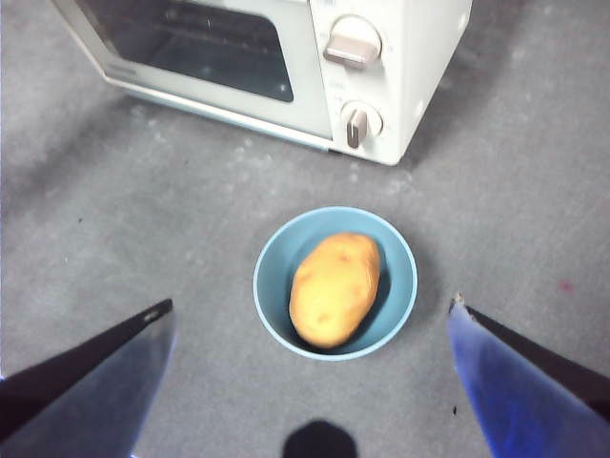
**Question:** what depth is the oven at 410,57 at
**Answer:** 29.9 cm

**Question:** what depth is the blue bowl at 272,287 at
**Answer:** 34.1 cm

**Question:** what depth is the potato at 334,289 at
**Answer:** 30.9 cm

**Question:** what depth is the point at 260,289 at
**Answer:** 32.6 cm

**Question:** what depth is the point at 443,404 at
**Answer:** 31.4 cm

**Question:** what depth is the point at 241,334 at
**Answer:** 36.2 cm

